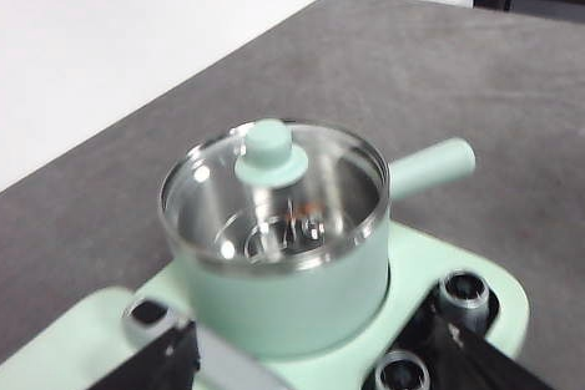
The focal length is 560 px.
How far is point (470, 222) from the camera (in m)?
0.556
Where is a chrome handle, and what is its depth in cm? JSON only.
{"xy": [245, 386], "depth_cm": 29.2}
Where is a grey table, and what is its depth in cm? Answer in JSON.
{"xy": [555, 123], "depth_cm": 67.1}
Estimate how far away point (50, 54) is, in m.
0.661
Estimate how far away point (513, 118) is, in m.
0.686
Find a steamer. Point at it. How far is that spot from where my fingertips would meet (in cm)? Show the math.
Where the fingertips would meet: pixel (319, 334), depth: about 12.3 cm
Steamer: pixel (282, 287), depth: about 34.0 cm
Forward = object depth - fingertip depth = 34.0 - 12.3 = 21.7 cm
Right of the fingertips: about -2.1 cm
Down from the fingertips: about 2.4 cm
Total distance = sqrt(forward^2 + right^2 + down^2) = sqrt(21.7^2 + (-2.1)^2 + 2.4^2) = 21.9 cm
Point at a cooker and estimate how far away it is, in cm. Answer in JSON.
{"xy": [281, 317], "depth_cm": 35.6}
